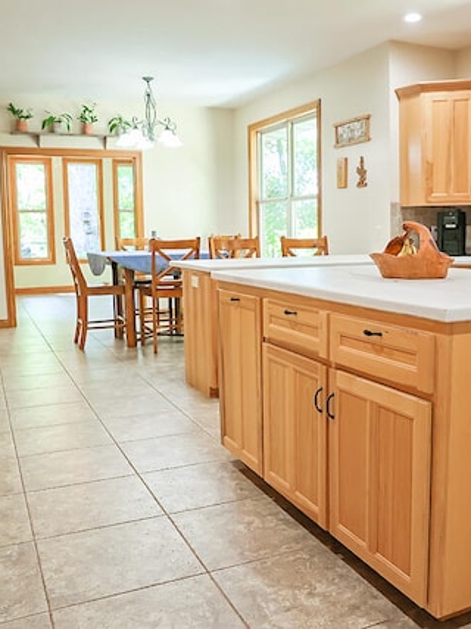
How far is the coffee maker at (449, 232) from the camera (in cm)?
544.5
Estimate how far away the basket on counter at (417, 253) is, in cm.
240.6
